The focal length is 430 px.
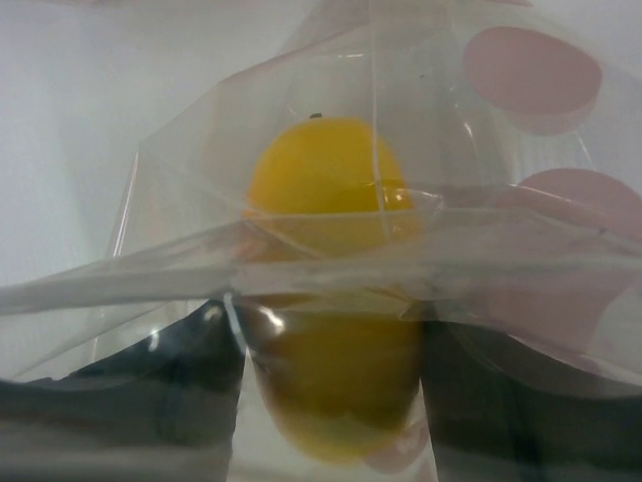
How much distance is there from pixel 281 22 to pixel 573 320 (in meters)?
0.17

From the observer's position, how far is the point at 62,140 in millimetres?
175

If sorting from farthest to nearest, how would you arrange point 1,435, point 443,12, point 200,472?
point 443,12, point 200,472, point 1,435

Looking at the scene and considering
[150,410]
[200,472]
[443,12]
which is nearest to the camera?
[150,410]

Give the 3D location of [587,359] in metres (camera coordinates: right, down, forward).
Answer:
(0.107, 0.048, 0.168)

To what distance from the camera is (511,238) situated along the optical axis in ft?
0.54

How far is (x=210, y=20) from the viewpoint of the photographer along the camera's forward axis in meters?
0.16

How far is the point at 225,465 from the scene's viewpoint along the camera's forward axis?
0.12 meters

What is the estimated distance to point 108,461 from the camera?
0.06 meters

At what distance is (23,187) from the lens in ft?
0.59

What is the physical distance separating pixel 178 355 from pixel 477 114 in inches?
5.21

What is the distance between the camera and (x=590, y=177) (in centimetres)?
15.8

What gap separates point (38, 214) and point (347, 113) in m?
0.14

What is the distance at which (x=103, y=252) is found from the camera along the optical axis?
0.18m

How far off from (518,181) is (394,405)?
0.333ft

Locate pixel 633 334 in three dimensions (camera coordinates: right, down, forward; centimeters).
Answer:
(12.7, 3.8, 16.9)

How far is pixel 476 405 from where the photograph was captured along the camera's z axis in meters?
0.08

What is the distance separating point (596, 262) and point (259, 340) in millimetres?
139

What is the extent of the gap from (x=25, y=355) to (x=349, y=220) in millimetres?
165

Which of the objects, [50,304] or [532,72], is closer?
[532,72]

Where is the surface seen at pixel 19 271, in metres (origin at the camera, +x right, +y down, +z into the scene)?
(-0.131, 0.013, 0.185)

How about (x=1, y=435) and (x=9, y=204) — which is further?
(x=9, y=204)
